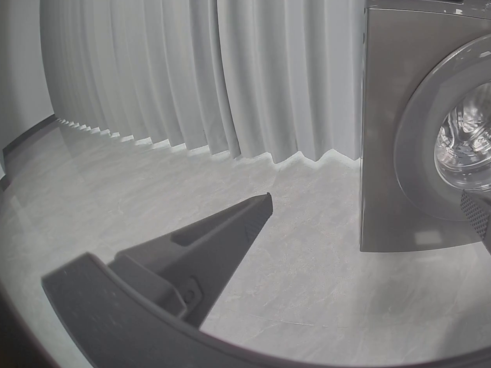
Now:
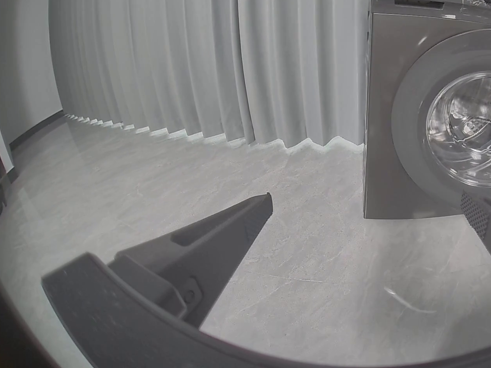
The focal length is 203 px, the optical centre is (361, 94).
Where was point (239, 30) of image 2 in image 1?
[220, 33]
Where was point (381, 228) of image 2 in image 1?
[380, 262]
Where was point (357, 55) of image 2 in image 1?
[352, 60]
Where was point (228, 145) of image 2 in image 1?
[213, 159]
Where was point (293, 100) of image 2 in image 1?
[281, 111]
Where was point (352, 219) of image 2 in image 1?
[346, 250]
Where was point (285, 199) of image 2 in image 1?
[271, 225]
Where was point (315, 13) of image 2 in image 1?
[303, 11]
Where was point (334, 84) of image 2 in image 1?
[327, 92]
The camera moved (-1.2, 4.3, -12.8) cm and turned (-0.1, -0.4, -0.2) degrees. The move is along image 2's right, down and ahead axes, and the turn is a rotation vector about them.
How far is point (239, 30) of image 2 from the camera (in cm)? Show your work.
In image 1: (220, 33)
Lens distortion: too large to triangulate
Depth ~ 90.8 cm
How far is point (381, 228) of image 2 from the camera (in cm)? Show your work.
In image 1: (380, 262)
Lens distortion: too large to triangulate
Depth ~ 66.7 cm
